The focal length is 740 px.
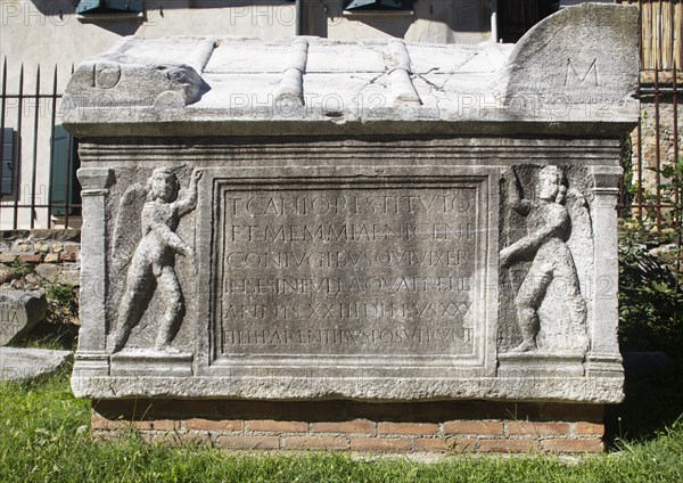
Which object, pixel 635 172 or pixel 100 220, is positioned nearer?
pixel 100 220

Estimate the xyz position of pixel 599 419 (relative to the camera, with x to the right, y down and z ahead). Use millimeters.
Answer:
(1270, 878, 3643)

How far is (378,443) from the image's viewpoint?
3.68 metres

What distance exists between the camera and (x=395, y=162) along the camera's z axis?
3623mm

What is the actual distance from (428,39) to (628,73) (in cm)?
664

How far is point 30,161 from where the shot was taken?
32.1 feet

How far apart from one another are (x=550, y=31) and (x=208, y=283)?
208 cm

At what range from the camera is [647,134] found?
9.05 m

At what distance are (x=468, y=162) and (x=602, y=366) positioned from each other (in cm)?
118

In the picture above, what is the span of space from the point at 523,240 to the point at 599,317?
522mm

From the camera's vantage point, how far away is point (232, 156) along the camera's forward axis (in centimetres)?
365

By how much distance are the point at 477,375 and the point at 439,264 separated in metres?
0.57

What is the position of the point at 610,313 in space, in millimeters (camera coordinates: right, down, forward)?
(1302, 350, 3576)

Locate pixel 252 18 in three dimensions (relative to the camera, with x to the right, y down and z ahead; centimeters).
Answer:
(-121, -300, 998)

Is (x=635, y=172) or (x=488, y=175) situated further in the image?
(x=635, y=172)

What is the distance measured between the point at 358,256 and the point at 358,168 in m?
0.44

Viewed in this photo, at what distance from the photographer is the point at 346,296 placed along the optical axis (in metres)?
3.64

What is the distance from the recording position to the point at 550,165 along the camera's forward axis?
362cm

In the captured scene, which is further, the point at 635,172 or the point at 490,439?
the point at 635,172

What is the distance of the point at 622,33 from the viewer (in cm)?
359

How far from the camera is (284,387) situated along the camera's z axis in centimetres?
361
